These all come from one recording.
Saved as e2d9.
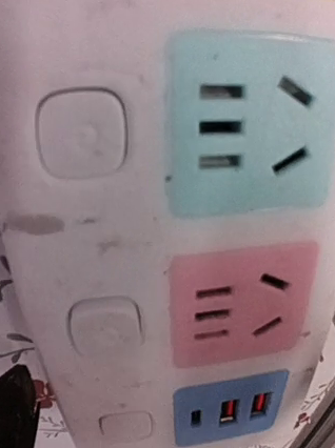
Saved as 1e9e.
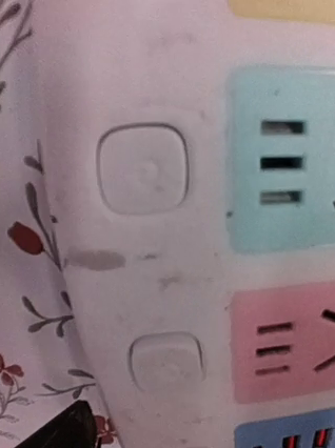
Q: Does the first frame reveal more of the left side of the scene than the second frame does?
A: No
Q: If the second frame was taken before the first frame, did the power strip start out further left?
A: No
